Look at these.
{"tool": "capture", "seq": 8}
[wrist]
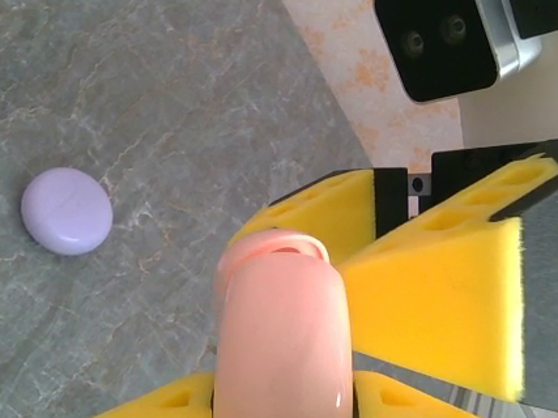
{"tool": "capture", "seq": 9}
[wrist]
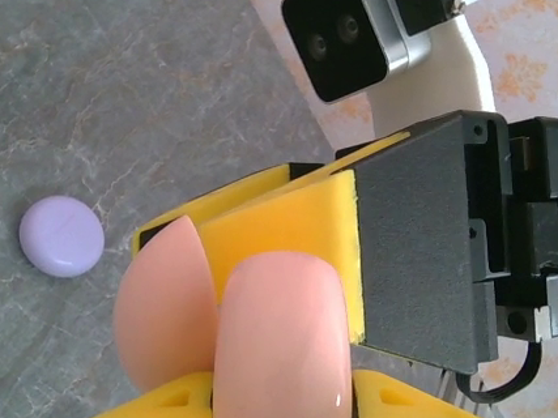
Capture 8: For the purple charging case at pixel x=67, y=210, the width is 1.9 inches.
